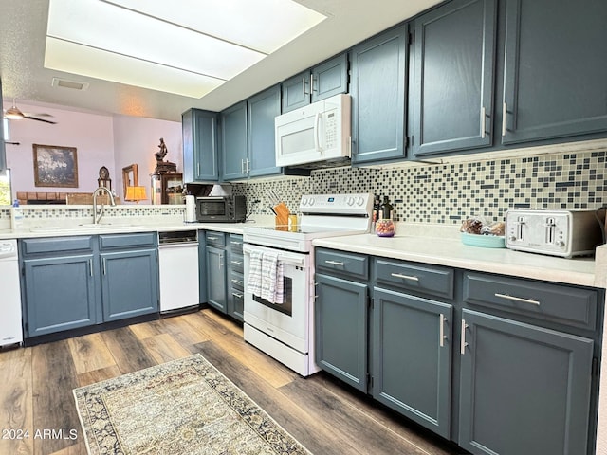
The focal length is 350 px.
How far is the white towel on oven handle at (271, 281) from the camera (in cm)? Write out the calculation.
Edge pixels: (273, 252), (271, 303)
True size ≈ 33.3 cm
Size in the image = √((273 − 271)² + (303 − 252)²) = 51 px
Distance from the camera = focal length × true size ÷ size in the image = 350 × 33.3 ÷ 51 = 228.5 cm
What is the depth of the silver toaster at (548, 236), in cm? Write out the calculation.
Edge pixels: (505, 233), (603, 233)
True size ≈ 39.6 cm
Size in the image = 603 − 505 = 98 px
Distance from the camera = focal length × true size ÷ size in the image = 350 × 39.6 ÷ 98 = 141.4 cm
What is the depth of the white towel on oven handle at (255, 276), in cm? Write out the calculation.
Edge pixels: (255, 250), (254, 295)
True size ≈ 31.8 cm
Size in the image = √((255 − 254)² + (295 − 250)²) = 45 px
Distance from the camera = focal length × true size ÷ size in the image = 350 × 31.8 ÷ 45 = 247.3 cm
